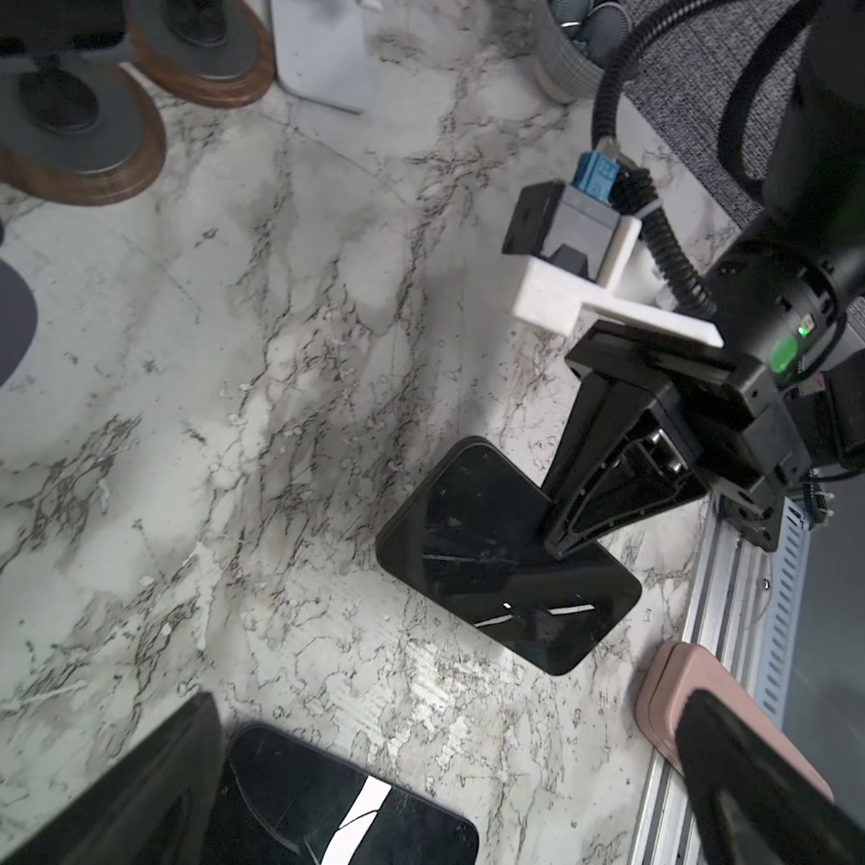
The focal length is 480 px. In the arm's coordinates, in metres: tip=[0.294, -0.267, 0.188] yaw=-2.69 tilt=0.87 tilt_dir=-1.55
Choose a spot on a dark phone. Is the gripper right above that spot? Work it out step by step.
Dark phone: at (458, 542)
Spot straight below the gripper: (284, 650)
Error right in the picture ≈ 0.056 m
Error up in the picture ≈ 0.045 m
Picture right, in the arm's axes = (cos(yaw), sin(yaw)) = (cos(-2.69), sin(-2.69)) = (-0.900, -0.436)
Picture up, in the arm's axes = (-sin(yaw), cos(yaw)) = (0.436, -0.900)
Move = error right × picture right + error up × picture up = 0.056 × (-0.900, -0.436) + 0.045 × (0.436, -0.900) = (-0.031, -0.065) m
New position = tip + move = (0.294, -0.267) + (-0.031, -0.065) = (0.263, -0.332) m
Distance to move = √((-0.031)² + (-0.065)²) = 0.072 m
Lined up (within 0.02 m)? 0.072 ≥ 0.02, so no
